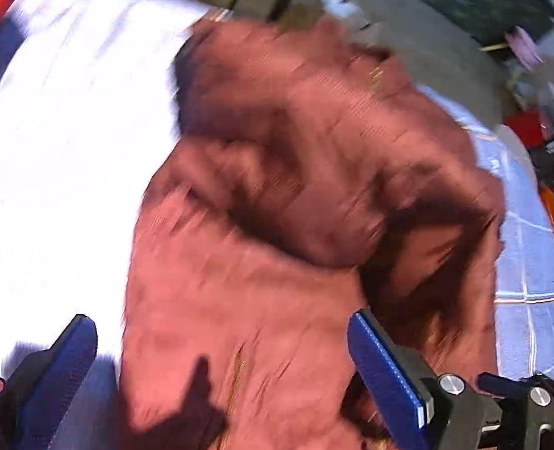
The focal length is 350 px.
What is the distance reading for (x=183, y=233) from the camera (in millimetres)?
267

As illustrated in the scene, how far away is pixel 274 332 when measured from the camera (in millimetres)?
269

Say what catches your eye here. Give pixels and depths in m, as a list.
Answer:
- bed (8, 188): 0.219 m

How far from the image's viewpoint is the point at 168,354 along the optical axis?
22.5cm

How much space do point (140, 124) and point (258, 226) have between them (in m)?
0.143

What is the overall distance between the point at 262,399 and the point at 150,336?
0.097 meters

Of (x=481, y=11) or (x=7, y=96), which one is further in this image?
(x=481, y=11)

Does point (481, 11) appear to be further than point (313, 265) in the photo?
Yes

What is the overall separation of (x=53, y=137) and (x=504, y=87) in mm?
2806

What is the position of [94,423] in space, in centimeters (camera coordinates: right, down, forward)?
(-12.7, 14.8, 19.9)

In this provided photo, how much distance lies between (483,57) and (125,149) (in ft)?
8.977

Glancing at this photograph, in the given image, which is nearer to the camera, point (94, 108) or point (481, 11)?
point (94, 108)

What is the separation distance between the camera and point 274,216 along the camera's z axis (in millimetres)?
273

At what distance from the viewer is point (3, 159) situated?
222 mm

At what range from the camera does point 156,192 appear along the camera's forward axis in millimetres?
267

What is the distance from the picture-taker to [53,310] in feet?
0.695

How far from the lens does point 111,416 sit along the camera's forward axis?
0.206m

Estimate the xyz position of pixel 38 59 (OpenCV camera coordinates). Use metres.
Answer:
(-0.233, -0.168, 0.260)
